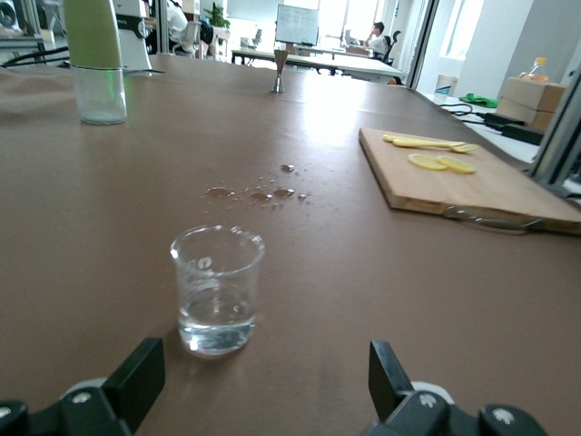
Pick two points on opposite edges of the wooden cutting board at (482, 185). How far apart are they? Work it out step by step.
Physical size ≈ 26.0 cm
Edge pixels: (369, 164), (564, 201)
Apparent size = √((564 − 369)² + (201 − 164)²) = 198 px
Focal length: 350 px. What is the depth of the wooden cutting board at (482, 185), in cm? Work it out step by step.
Distance = focal length × physical size ÷ apparent size = 350 × 26.0 ÷ 198 = 46.0 cm
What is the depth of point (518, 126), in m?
0.92
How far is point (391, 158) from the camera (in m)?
0.53
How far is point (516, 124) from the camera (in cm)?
94.7
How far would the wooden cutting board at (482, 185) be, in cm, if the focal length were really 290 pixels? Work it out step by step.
Distance = focal length × physical size ÷ apparent size = 290 × 26.0 ÷ 198 = 38.1 cm
